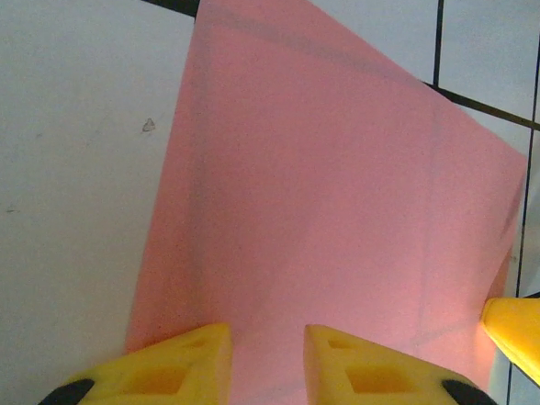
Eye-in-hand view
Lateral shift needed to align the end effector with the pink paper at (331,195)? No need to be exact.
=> 0.02 metres right
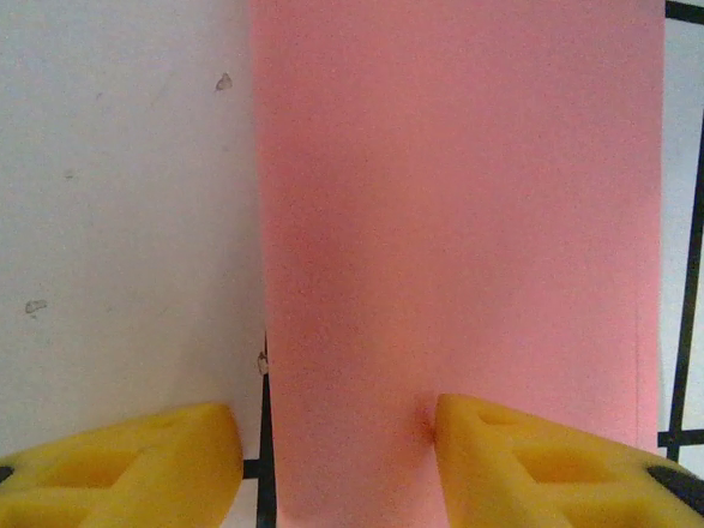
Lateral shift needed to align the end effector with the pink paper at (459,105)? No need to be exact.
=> 0.02 metres right
